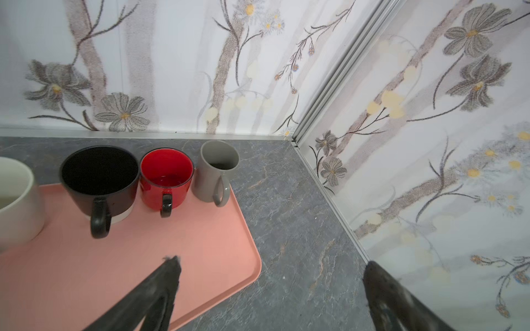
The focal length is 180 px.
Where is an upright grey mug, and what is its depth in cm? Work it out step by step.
Position in the image: (213, 171)
Edge pixels: (207, 202), (223, 141)
Size in the image = sqrt((223 - 207)^2 + (202 - 141)^2) = 63 px
Actual size ≈ 13.2 cm
Depth = focal length * actual size / size in the image = 180 * 13.2 / 63 = 37.7 cm
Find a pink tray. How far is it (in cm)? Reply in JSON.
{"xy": [144, 258], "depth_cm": 30.9}
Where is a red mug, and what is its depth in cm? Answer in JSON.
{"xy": [166, 177], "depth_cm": 39.4}
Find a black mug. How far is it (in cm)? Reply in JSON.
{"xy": [98, 177], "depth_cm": 30.0}
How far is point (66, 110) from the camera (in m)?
0.382
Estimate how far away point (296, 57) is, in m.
0.554
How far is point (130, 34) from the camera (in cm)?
34.7
